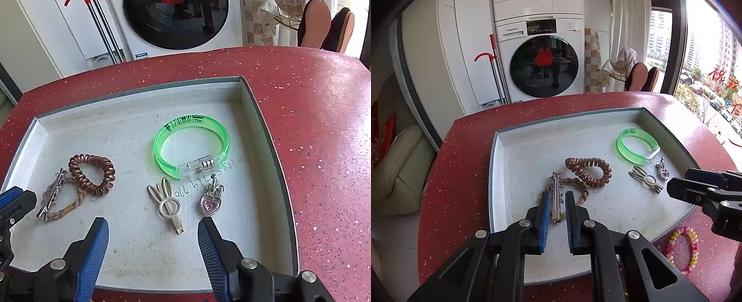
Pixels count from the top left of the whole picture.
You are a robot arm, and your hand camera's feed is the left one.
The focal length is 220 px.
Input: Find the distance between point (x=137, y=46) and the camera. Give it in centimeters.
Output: 103.9 cm
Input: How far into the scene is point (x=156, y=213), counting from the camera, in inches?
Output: 7.2 in
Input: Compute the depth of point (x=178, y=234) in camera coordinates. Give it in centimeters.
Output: 16.9 cm
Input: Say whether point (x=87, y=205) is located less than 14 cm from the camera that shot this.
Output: no
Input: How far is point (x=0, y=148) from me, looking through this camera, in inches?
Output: 11.7 in
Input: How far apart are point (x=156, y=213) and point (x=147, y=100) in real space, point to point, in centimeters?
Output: 14.2 cm
